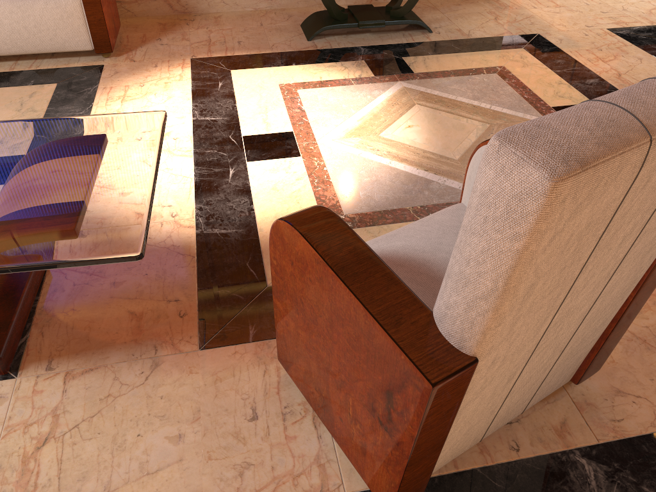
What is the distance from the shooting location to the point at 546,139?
28.4 inches

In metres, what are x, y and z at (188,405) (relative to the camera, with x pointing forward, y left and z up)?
(1.52, 0.37, -0.49)

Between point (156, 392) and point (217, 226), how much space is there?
74 centimetres

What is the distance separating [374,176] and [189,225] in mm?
798

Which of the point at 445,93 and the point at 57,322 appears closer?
the point at 57,322

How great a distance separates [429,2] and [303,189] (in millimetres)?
2714

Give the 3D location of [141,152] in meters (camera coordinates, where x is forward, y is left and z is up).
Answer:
(1.60, 0.53, 0.20)

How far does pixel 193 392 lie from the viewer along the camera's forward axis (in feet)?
5.09

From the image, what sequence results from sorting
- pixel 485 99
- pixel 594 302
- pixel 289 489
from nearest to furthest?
1. pixel 594 302
2. pixel 289 489
3. pixel 485 99

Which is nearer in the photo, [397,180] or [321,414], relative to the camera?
[321,414]

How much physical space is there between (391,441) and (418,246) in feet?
1.69

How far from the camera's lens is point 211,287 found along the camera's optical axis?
1.88 meters

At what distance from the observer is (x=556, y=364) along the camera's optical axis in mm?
1293

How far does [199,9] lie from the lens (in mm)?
4119

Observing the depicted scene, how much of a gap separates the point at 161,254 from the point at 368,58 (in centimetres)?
201

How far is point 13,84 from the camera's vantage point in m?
3.14

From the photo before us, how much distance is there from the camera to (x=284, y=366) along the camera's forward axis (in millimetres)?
1546

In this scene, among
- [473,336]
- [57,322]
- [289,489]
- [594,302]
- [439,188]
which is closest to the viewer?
[473,336]

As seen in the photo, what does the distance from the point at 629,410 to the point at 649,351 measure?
0.25 metres

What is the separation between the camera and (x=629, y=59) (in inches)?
136

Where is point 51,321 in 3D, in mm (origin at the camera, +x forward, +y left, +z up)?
(1754, 854, -305)

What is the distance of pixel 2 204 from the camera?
4.62 feet

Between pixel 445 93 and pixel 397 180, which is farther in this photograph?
pixel 445 93
